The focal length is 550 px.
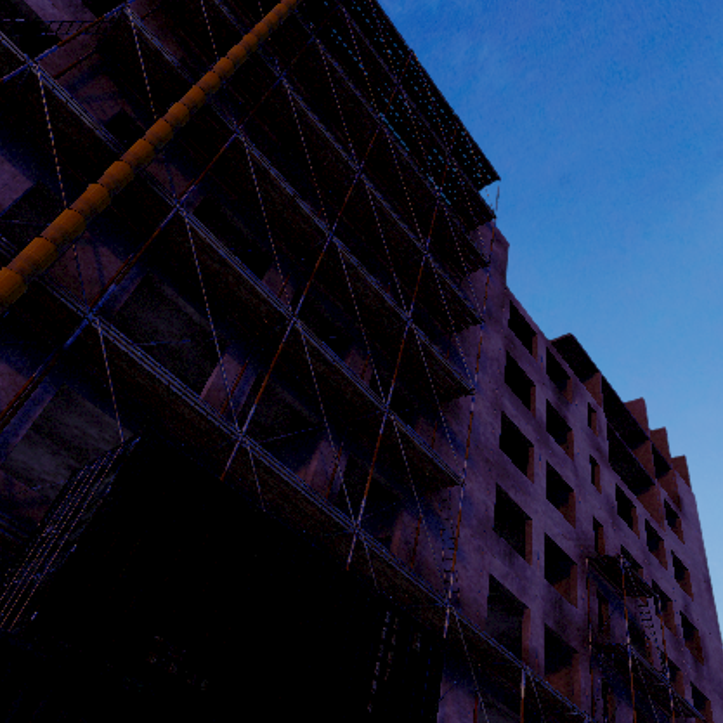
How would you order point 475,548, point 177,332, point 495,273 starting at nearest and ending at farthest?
1. point 177,332
2. point 475,548
3. point 495,273

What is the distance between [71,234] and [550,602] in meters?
22.7

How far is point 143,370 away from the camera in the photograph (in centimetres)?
1100

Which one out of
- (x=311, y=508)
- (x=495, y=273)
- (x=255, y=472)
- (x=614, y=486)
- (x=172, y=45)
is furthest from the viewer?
(x=614, y=486)

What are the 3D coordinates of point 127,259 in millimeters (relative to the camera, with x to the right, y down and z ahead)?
(-5706, -2479, 12962)

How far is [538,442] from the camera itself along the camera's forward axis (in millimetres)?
28192

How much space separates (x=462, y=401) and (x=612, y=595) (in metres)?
13.7

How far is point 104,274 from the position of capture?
12595mm

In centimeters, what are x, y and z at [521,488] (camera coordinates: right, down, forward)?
(681, 559, 2515)

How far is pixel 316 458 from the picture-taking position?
16.1 metres

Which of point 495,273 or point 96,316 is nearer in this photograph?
point 96,316

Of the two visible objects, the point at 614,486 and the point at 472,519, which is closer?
the point at 472,519

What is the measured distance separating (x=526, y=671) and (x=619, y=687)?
38.7ft

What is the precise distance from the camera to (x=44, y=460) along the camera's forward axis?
14.9 metres

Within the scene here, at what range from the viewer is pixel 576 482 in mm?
30083

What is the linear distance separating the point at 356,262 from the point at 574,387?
21.7 metres

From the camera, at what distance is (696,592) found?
3910 centimetres

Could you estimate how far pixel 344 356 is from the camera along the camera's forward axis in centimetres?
2026

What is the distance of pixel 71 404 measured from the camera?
487 inches

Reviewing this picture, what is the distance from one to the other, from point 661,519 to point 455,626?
28459 mm

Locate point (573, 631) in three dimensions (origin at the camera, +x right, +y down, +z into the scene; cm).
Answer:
(875, 1145, 2422)

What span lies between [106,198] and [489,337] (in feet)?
68.9
